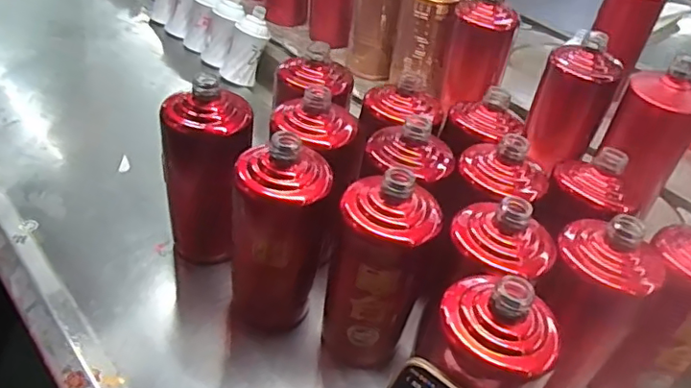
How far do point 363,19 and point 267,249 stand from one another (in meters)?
0.477

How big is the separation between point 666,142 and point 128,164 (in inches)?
24.50

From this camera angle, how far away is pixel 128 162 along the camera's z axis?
0.709 metres

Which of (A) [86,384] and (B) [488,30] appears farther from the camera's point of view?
(B) [488,30]

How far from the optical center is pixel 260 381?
0.506 meters

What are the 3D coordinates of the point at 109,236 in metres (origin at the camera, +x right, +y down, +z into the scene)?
(-0.256, 0.046, 0.618)

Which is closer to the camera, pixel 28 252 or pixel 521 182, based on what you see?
pixel 521 182

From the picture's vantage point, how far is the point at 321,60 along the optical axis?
59.1 centimetres

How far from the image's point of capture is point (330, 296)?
51.4 cm

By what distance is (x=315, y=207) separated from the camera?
0.473 m

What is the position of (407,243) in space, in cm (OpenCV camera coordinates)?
(4.9, 3.9, 44.8)

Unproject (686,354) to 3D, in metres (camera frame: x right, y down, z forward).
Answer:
(0.285, 0.134, 0.475)

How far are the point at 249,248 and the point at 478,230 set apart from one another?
0.616ft

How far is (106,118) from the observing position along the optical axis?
1273mm

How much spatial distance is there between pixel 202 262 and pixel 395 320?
0.224 metres

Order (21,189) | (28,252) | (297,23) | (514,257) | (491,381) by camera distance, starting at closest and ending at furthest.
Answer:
(491,381) → (514,257) → (28,252) → (21,189) → (297,23)

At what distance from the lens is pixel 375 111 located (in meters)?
0.577

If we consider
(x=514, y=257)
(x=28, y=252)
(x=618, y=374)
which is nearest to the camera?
(x=514, y=257)

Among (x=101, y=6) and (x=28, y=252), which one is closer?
(x=28, y=252)

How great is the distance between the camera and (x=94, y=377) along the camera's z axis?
1.569ft

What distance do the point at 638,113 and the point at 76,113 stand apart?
1088 millimetres

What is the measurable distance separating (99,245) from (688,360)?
573 mm

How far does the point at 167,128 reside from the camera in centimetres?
50.8
